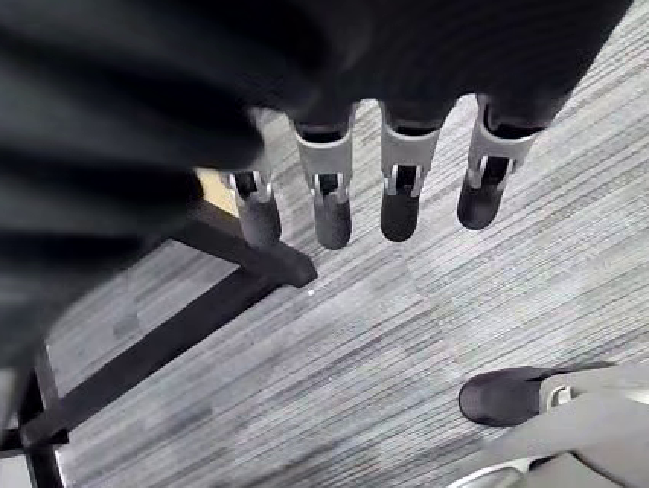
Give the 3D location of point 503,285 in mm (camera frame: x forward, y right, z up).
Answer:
(598, 232, -55)

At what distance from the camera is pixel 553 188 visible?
610 millimetres

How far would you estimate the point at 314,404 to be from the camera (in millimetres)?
646

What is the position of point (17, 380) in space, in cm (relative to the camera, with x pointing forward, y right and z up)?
(9.7, -6.7, -3.0)

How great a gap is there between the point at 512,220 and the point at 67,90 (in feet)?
2.056

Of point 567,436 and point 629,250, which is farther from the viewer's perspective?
point 629,250

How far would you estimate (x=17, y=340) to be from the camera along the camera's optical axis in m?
0.079

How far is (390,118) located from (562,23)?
0.058 meters

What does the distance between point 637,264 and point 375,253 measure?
0.321 meters

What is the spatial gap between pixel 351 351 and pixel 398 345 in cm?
7.0

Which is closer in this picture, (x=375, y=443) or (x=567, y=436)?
(x=567, y=436)

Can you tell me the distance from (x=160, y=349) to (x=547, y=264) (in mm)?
601

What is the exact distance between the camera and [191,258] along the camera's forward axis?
2.676 feet

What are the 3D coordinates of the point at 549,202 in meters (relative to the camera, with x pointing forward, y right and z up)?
(0.608, 0.288, 0.051)

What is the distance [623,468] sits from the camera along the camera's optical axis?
12.8cm

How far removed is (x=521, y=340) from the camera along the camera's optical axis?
0.571m

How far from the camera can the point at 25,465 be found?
79.3 cm

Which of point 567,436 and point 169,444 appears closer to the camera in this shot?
point 567,436

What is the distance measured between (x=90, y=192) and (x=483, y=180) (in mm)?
113

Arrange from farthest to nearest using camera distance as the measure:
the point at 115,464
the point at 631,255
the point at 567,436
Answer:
1. the point at 115,464
2. the point at 631,255
3. the point at 567,436

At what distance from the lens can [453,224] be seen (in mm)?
646

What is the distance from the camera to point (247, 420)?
0.682 meters

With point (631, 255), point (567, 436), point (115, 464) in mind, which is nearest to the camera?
point (567, 436)
